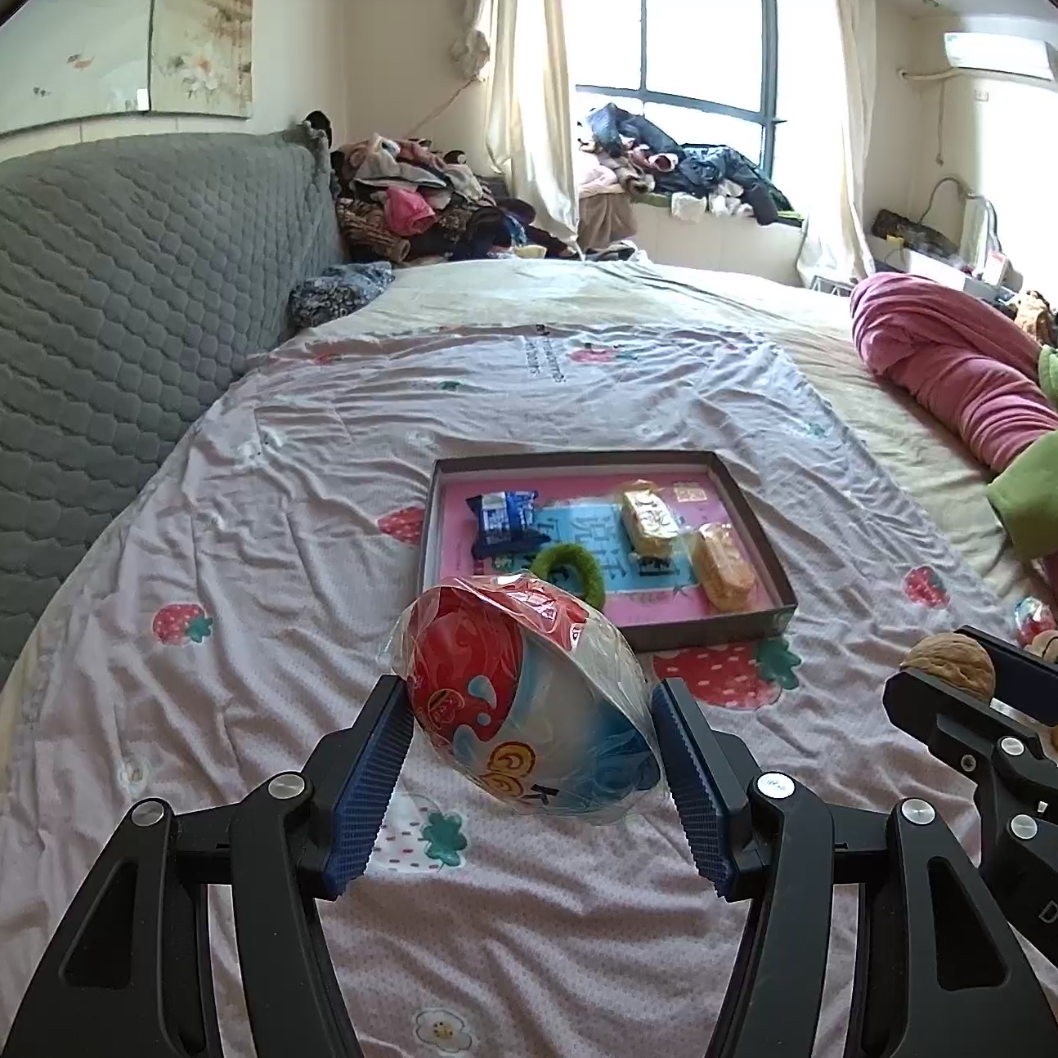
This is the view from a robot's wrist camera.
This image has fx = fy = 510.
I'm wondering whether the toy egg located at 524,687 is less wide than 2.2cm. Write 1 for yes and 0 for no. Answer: 0
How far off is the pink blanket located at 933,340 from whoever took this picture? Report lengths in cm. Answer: 65.6
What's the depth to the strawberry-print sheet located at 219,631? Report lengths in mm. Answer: 372
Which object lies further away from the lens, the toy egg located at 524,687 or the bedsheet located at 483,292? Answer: bedsheet
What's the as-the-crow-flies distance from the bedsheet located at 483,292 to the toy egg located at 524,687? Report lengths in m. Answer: 1.256
